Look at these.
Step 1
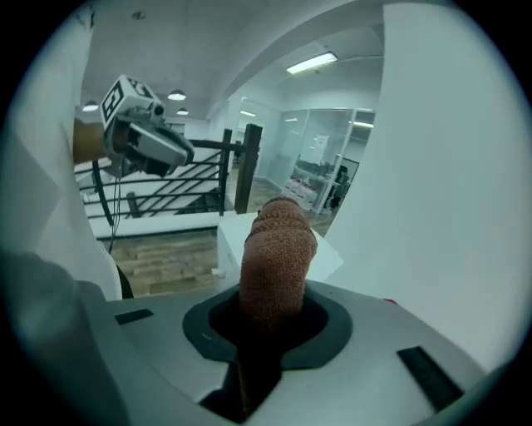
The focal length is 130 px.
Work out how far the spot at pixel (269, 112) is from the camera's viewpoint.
3.22 m

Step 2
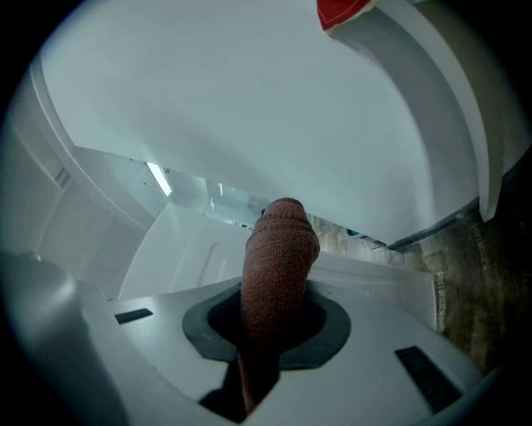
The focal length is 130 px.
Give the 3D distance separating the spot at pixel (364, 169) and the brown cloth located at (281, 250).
0.26 m

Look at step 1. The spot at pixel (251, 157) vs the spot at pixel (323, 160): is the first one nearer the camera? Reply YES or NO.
YES

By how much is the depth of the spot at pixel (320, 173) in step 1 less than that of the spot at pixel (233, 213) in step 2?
1.61 m

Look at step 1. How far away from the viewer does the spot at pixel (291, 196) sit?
3.12 m

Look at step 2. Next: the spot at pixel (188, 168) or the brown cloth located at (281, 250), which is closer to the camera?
the brown cloth located at (281, 250)

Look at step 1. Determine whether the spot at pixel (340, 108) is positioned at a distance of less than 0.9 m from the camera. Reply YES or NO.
NO

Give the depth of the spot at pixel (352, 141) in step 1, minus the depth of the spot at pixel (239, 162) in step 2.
4.15 m

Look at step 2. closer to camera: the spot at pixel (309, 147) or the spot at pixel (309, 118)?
the spot at pixel (309, 118)

